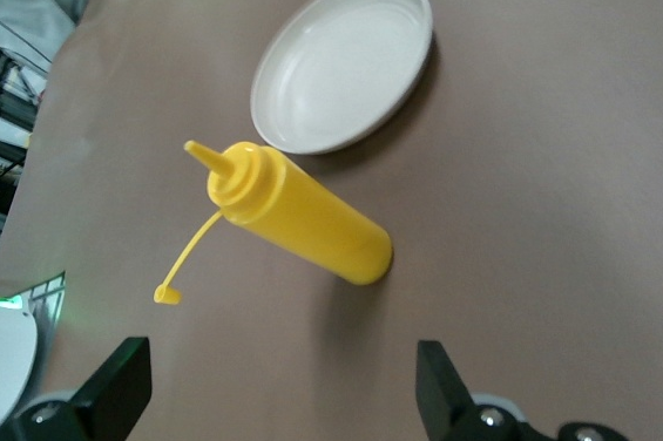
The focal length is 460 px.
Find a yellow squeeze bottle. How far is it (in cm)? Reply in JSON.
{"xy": [263, 194], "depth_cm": 23.0}
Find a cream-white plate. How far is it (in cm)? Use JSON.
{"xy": [339, 68], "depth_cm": 44.7}
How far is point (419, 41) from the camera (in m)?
0.393
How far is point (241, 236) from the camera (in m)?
0.435
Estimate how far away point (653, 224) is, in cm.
24.8
